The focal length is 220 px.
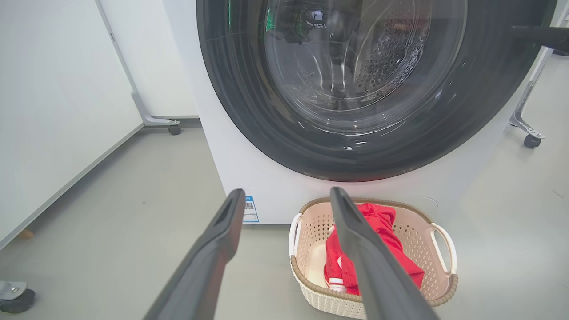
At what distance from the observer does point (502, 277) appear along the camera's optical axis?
1.653 ft

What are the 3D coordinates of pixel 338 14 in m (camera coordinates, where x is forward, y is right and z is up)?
(0.330, 0.083, 0.241)

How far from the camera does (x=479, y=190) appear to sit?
73.1 centimetres

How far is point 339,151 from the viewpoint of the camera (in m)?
0.397

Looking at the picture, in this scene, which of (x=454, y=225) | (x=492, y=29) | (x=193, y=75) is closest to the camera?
(x=492, y=29)

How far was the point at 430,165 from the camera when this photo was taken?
44.0 centimetres

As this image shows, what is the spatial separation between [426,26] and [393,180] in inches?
11.39

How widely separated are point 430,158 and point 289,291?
0.372 m

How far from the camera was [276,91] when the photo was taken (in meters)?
0.378

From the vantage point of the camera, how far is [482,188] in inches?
29.24

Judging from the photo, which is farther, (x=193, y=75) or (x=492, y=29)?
(x=193, y=75)

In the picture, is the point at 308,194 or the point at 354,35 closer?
the point at 354,35

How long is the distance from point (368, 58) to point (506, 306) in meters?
0.615

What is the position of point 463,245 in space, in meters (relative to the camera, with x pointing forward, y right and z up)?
(0.565, 0.478, -0.202)

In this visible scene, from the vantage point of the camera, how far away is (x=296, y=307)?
0.425 metres

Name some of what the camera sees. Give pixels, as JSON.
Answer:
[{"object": "blue label", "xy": [249, 209]}]

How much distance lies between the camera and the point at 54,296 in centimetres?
38.4

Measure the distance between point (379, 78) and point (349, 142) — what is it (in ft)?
0.399
